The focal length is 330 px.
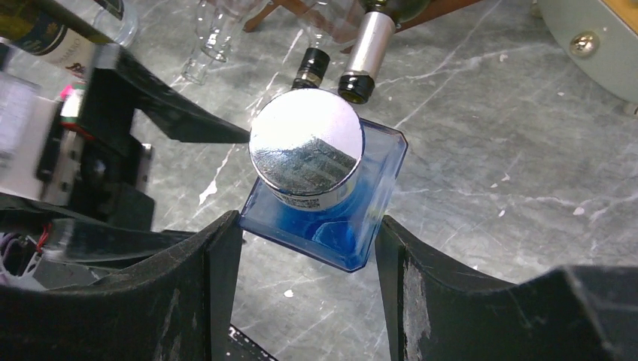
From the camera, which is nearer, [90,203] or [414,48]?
[90,203]

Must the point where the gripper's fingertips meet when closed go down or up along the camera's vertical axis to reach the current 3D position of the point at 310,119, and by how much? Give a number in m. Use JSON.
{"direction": "up", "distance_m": 0.036}

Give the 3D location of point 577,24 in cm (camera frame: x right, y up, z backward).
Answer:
(25.0, 15.3, -32.0)

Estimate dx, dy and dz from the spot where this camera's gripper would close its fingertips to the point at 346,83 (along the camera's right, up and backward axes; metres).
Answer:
(0.023, 0.096, -0.115)

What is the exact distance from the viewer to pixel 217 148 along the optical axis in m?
0.46

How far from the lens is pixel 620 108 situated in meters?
0.35

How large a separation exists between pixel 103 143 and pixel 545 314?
0.792 feet

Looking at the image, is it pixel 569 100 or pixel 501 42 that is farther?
pixel 501 42

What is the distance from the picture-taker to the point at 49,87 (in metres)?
0.56

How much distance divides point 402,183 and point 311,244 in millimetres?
286

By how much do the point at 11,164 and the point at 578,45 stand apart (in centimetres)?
44.8

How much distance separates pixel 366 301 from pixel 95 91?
325 millimetres

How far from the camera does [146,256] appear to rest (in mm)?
209

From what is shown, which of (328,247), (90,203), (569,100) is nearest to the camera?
(328,247)

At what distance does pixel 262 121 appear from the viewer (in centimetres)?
9.7

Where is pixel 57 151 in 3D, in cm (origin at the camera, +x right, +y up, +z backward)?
(-14.8, 1.5, -17.9)

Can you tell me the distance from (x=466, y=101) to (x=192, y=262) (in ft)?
1.26

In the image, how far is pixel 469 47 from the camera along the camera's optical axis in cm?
40.3

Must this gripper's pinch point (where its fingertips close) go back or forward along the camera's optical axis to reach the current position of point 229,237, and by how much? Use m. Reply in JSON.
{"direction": "back", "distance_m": 0.025}

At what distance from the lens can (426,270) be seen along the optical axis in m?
0.08

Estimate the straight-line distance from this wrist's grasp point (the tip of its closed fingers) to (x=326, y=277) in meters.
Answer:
0.26

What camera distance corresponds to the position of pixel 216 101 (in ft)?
1.56

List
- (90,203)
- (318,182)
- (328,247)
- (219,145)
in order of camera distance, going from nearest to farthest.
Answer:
(318,182)
(328,247)
(90,203)
(219,145)

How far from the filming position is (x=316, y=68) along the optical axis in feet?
1.16

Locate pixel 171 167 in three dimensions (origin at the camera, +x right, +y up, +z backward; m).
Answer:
(-0.224, 0.017, -0.474)

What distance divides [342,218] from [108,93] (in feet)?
0.60
